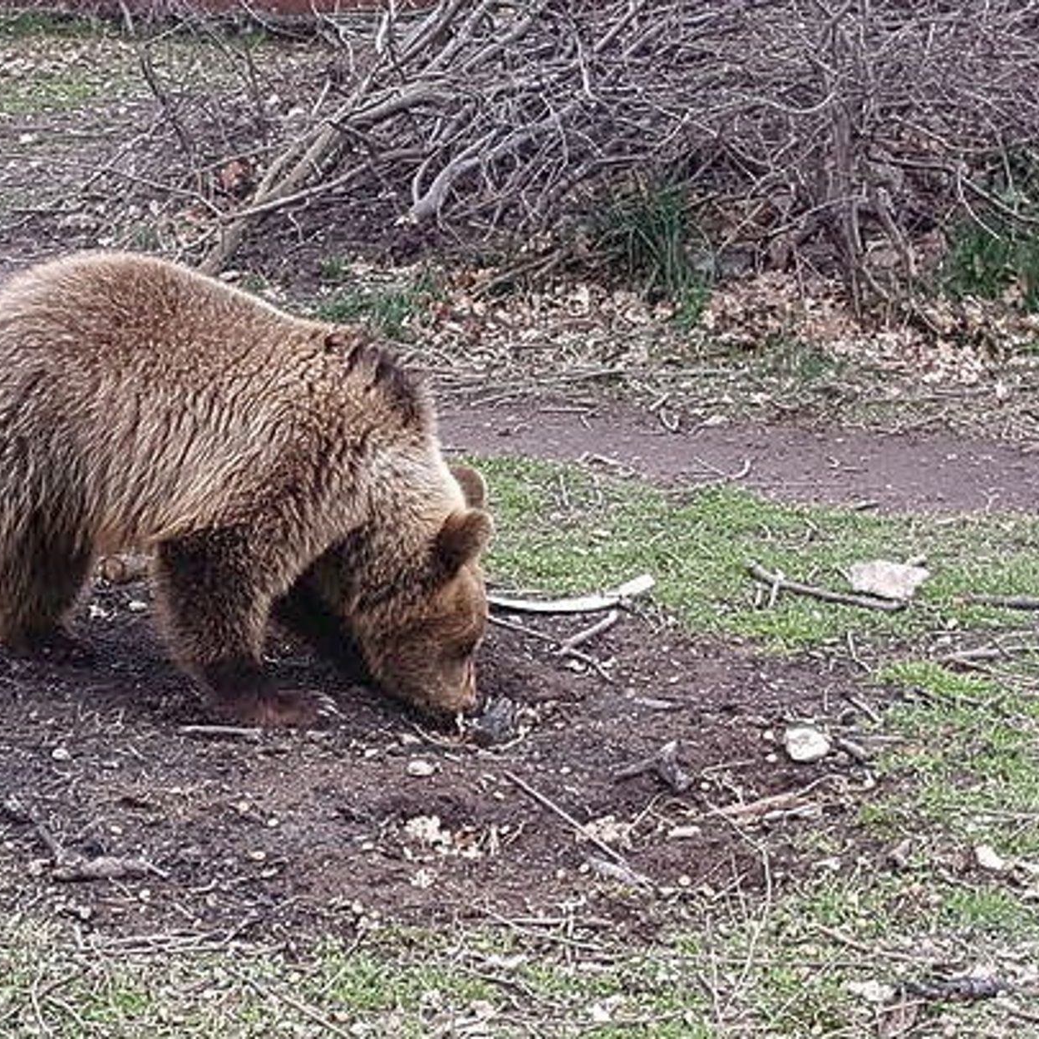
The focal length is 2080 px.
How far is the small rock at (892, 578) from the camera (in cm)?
713.3
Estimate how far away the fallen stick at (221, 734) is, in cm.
553.1
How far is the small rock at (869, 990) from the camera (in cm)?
425.4
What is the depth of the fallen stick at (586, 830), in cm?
506.6
